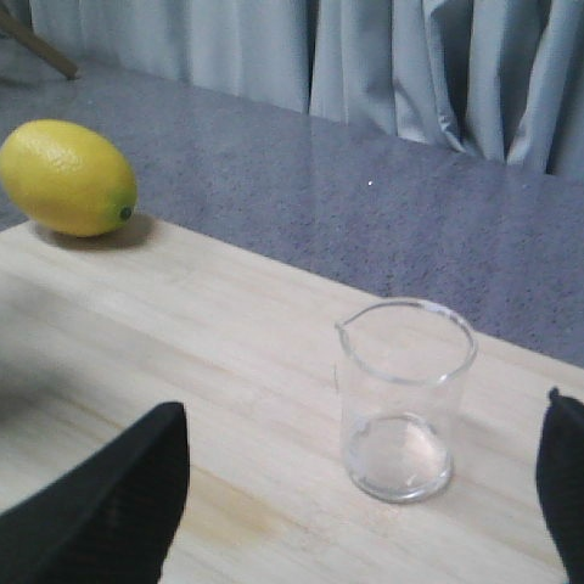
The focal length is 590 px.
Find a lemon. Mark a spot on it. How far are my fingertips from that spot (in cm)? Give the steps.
Where the fingertips would meet: at (376, 440), depth ≈ 11.7 cm
Lemon: at (67, 177), depth ≈ 33.8 cm
Forward = object depth - fingertip depth = 33.8 - 11.7 = 22.1 cm
Right of the fingertips ≈ -17.3 cm
Down from the fingertips ≈ -8.9 cm
Straight-line distance = sqrt(forward^2 + right^2 + down^2) = sqrt(22.1^2 + (-17.3)^2 + (-8.9)^2) = 29.4 cm
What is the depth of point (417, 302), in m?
0.23
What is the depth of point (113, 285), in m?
0.33
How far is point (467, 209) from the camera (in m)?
0.50
